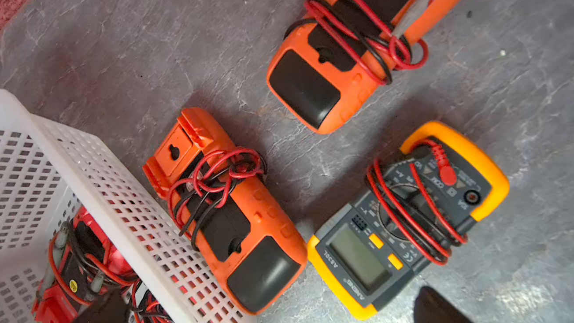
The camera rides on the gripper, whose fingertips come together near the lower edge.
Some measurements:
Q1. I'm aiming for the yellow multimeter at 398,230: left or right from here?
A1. right

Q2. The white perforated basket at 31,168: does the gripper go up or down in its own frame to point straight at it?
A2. down

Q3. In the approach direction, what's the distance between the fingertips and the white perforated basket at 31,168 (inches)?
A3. approx. 8.9 in

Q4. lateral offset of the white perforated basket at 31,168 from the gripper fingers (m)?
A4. 0.273 m left

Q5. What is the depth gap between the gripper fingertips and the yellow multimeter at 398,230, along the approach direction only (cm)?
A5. approx. 9.6 cm

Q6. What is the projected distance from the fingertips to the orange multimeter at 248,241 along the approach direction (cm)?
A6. approx. 11.0 cm

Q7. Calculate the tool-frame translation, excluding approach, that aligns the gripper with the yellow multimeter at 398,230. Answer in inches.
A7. 3.6 in right, 2.3 in down

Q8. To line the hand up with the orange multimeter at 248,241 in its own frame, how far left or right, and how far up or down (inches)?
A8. 0.6 in left, 3.2 in down

